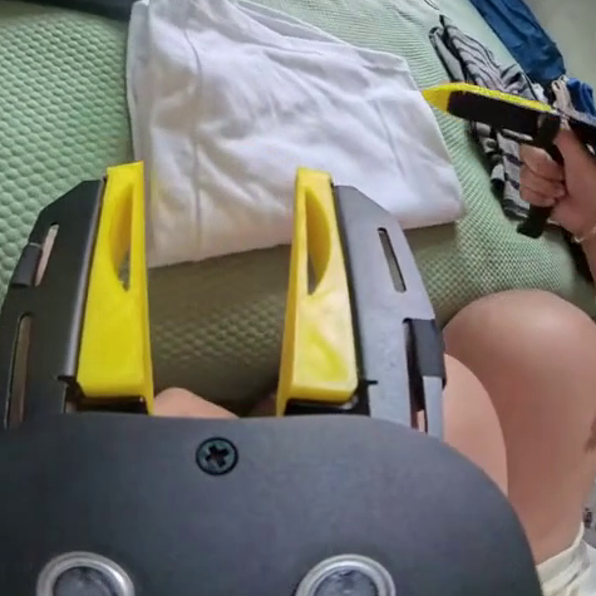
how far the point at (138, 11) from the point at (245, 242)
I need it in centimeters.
19.1

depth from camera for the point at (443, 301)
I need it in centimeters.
34.9

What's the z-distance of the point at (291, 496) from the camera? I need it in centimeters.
5.4

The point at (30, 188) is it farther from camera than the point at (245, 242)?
no

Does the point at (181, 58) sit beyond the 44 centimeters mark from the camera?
no

